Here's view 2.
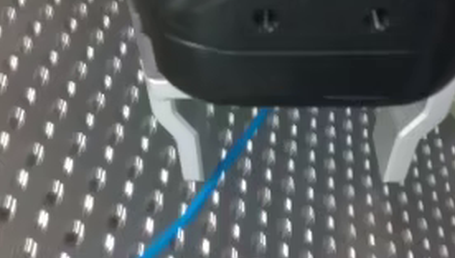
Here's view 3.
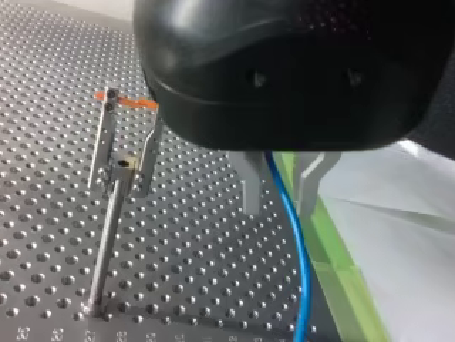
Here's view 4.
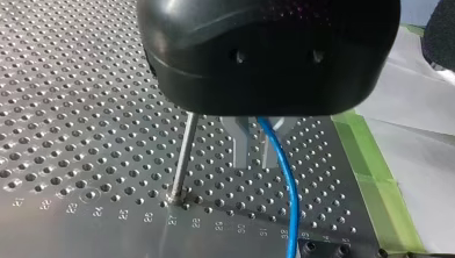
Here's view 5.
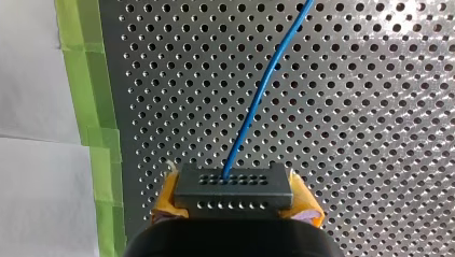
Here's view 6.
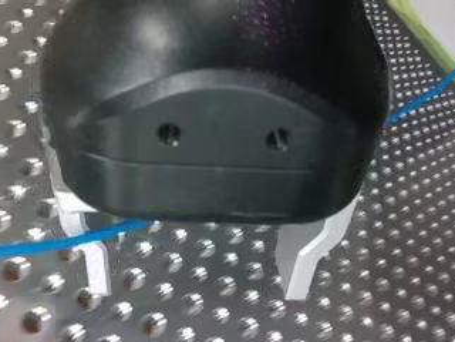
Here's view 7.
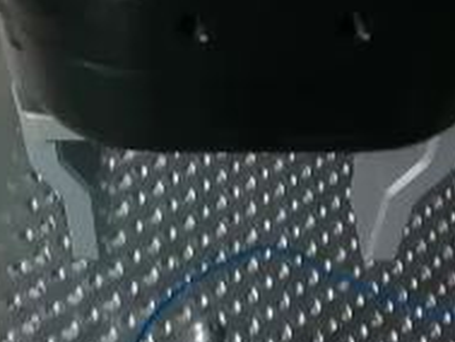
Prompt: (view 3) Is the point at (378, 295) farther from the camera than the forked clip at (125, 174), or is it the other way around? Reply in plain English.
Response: Depth comparison of the point at (378, 295) and the forked clip at (125, 174): the farther is the point at (378, 295).

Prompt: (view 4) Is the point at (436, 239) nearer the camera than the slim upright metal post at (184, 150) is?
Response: no

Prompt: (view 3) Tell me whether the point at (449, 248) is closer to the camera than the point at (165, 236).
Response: no

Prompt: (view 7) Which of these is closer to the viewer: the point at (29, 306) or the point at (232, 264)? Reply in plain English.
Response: Of the two, the point at (29, 306) and the point at (232, 264), the one nearest the camera is the point at (29, 306).

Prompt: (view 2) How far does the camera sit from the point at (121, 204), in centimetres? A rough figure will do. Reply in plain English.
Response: The distance between the lens and the point at (121, 204) is 23 centimetres.

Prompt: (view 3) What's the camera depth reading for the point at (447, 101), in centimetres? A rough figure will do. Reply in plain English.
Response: Looking through the camera, the point at (447, 101) is about 77 centimetres away.

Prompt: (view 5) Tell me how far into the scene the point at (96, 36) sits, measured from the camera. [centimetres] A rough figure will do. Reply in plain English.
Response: The point at (96, 36) is at a depth of 37 centimetres.

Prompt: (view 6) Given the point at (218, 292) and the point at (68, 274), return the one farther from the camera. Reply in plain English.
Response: Between the point at (218, 292) and the point at (68, 274), the one lying at greater depth is the point at (218, 292).

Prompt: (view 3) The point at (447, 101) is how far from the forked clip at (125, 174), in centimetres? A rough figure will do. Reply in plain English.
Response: As the crow flies, the forked clip at (125, 174) to the point at (447, 101) is 71 centimetres.

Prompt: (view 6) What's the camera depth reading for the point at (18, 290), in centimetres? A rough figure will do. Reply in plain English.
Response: The z-distance from the camera to the point at (18, 290) is 19 centimetres.

